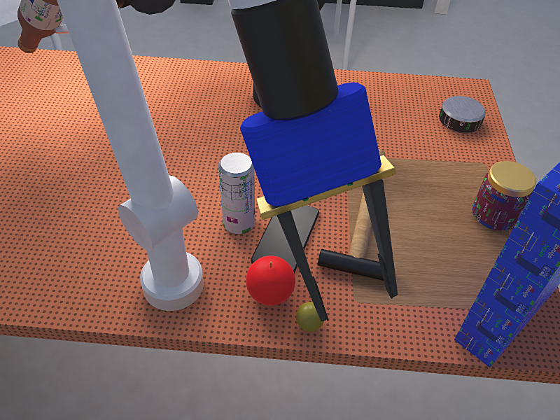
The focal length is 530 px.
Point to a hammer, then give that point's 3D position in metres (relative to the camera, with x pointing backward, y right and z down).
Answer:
[356,248], at (-0.807, 0.117, 0.059)

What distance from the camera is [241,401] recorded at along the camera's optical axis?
1.556 metres

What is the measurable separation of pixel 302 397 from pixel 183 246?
102.2cm

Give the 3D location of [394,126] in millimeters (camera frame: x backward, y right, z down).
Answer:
(-1058, 229, -167)

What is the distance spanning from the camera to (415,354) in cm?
71.8

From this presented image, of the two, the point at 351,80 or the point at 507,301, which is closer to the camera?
the point at 507,301

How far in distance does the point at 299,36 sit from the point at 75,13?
271mm

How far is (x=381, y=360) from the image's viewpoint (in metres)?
0.715

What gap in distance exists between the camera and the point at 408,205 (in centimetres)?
90.9

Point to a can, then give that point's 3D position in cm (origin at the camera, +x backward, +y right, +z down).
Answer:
[237,192], at (-78.0, -6.2, -2.5)

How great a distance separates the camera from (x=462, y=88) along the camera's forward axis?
1.156m

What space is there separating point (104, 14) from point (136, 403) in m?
1.316

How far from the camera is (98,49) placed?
1.649ft

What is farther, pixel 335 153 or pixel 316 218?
pixel 316 218

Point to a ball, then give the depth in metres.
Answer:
[308,317], 0.711 metres

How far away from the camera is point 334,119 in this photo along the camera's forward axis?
353mm

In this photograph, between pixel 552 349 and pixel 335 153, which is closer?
pixel 335 153

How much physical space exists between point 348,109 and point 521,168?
1.950 feet

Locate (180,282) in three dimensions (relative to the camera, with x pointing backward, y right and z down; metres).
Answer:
(-0.742, -0.139, 0.101)

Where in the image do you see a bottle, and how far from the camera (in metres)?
[37,22], 0.782 metres

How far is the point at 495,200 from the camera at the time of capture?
2.721 feet
